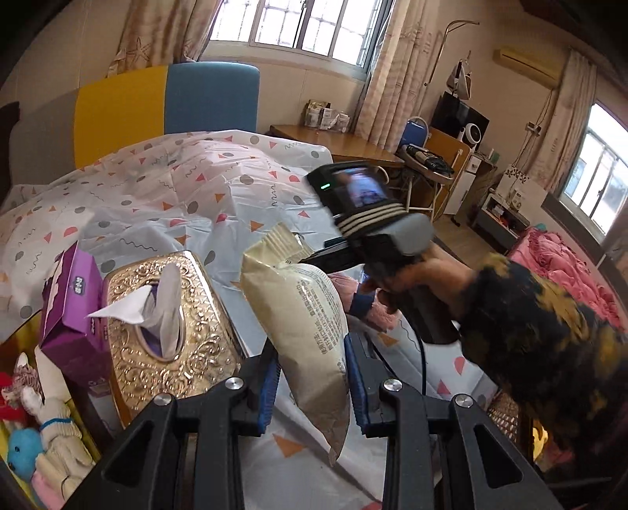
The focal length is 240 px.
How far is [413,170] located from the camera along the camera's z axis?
1460 mm

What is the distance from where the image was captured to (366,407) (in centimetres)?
7.1

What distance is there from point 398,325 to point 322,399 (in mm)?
284

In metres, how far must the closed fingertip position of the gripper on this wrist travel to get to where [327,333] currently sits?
0.031

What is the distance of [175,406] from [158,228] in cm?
39.8

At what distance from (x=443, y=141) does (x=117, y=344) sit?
2.239 meters

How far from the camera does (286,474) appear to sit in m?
0.176

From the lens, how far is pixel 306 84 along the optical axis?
1029 millimetres

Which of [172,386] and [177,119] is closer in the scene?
[172,386]

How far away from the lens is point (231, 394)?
2.77 inches

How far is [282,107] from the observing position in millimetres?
1072

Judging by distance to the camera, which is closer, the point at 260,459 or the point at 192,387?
the point at 192,387

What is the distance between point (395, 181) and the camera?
1.617m

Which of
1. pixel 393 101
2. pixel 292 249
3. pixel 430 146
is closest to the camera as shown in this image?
pixel 292 249

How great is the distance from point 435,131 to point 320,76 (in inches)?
45.53

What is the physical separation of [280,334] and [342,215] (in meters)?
0.140

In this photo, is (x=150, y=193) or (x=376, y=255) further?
(x=150, y=193)

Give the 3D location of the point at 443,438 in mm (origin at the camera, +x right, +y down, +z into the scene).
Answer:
(46, 58, 60)

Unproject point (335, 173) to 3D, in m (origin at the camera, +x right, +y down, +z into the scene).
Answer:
(0.021, -0.090, 0.203)

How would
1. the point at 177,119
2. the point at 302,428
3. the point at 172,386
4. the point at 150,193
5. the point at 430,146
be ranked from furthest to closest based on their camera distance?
the point at 430,146 > the point at 177,119 > the point at 150,193 > the point at 302,428 > the point at 172,386

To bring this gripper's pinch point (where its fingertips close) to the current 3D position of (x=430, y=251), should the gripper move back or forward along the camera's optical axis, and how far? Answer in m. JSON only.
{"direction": "forward", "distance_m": 0.063}

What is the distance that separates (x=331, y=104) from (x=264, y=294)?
4.944 feet

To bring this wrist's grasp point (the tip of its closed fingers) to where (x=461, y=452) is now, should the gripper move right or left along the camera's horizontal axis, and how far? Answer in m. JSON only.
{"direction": "right", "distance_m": 0.043}

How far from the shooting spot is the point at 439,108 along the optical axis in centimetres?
153.4

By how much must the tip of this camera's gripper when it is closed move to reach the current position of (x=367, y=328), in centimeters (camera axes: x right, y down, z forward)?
(8.0, 4.4, 20.4)

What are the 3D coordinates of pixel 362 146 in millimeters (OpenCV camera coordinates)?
(260, -660, 1101)

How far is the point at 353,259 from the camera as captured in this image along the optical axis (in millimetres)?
210
